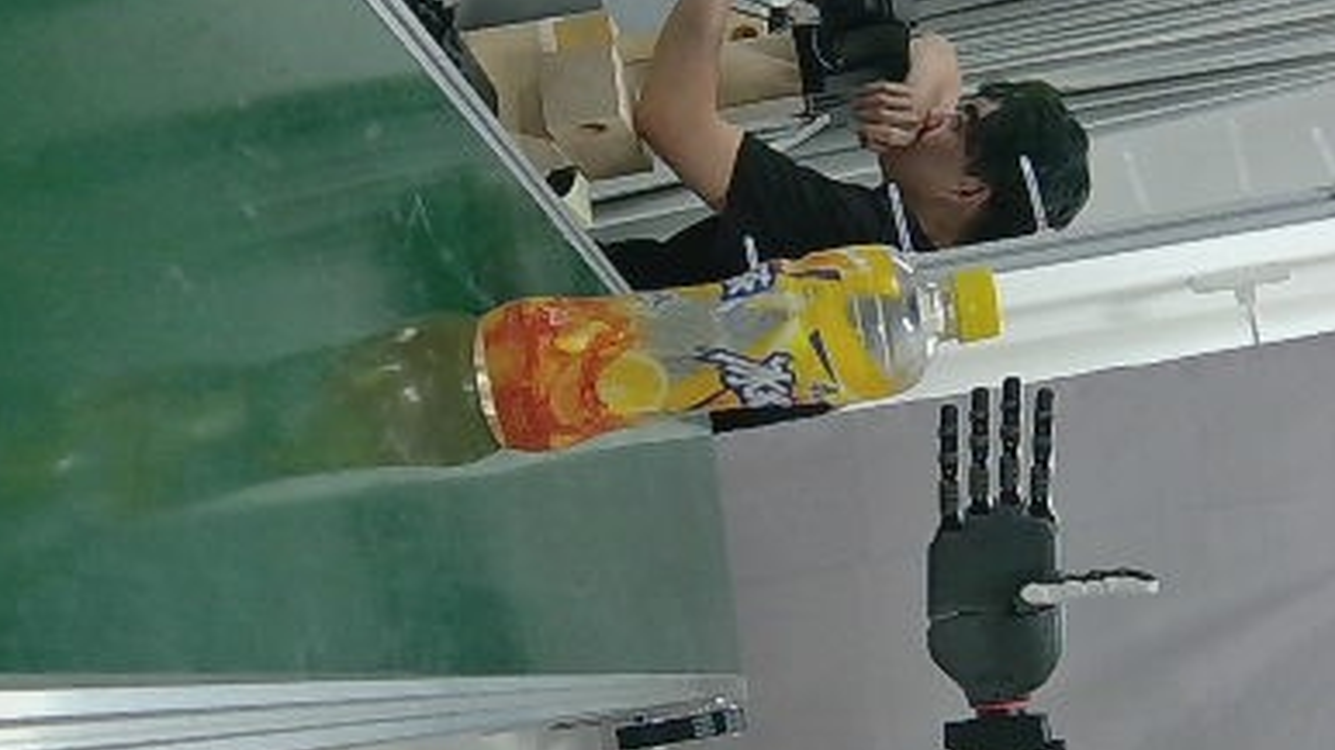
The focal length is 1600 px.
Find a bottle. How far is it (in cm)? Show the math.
Pixel: (842, 326)
Endpoints: (488, 312), (510, 448)
Apparent size = √((510 − 488)² + (448 − 312)²) = 138 px
True size ≈ 5.9 cm
Depth = focal length × true size ÷ apparent size = 1600 × 5.9 ÷ 138 = 68.4 cm
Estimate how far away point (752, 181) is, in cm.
192.0
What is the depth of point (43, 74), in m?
0.34
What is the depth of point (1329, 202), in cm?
170.3
